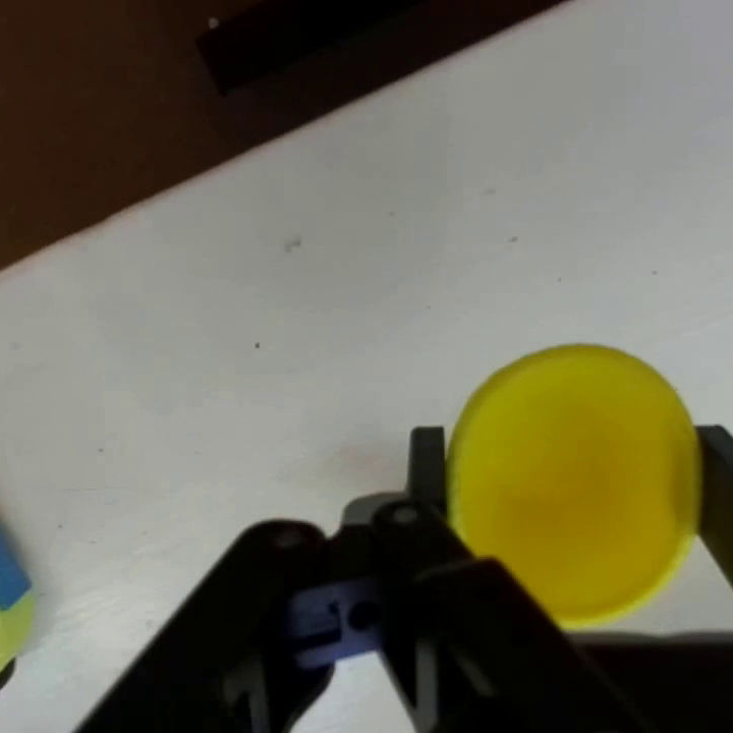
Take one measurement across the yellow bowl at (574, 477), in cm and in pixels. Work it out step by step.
True span ~ 5.7 cm
Opposite edges: (478, 389), (683, 561)
Apparent span = sqrt((683 - 478)**2 + (561 - 389)**2) = 268 px
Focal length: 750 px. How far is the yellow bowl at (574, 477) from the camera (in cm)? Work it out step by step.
Distance from the camera = focal length * true span / apparent span = 750 * 5.7 / 268 = 16.0 cm
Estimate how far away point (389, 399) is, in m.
0.257
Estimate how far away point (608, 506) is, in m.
0.162
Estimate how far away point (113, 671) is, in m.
0.295
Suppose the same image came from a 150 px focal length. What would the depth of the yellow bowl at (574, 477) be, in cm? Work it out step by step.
Distance from the camera = focal length * true span / apparent span = 150 * 5.7 / 268 = 3.2 cm
